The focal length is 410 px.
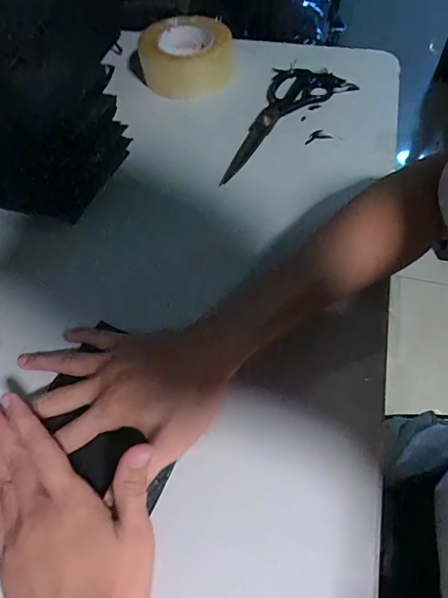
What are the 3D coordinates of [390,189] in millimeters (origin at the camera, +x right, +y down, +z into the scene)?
(145, -96, 362)

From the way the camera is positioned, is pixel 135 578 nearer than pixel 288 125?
Yes

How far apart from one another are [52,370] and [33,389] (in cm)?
2.3

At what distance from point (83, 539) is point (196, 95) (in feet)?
1.78

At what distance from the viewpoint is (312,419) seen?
1.009ft

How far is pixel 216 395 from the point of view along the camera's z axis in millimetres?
310

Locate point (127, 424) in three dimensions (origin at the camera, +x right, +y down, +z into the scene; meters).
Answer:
(-0.070, 0.091, 0.303)

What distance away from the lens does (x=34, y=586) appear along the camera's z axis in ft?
0.78

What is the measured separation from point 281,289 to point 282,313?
0.070ft

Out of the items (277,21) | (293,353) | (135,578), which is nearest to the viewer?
(135,578)

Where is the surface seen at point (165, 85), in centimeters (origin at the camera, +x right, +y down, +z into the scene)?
(-8.3, -30.0, 58.3)

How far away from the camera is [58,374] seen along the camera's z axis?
35.4cm

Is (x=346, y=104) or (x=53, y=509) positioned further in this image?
(x=346, y=104)

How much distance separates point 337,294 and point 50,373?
0.840 feet

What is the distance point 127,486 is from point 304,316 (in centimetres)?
19.2

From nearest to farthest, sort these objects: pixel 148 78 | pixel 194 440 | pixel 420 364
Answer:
pixel 194 440, pixel 148 78, pixel 420 364

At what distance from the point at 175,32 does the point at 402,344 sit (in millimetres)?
884

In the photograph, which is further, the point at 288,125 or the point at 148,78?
the point at 148,78

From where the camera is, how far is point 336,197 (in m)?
0.45

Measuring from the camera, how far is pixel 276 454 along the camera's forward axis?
297 millimetres

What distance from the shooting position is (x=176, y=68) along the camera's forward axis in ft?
1.84

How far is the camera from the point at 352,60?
1.924 ft

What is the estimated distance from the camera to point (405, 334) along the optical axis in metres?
1.07
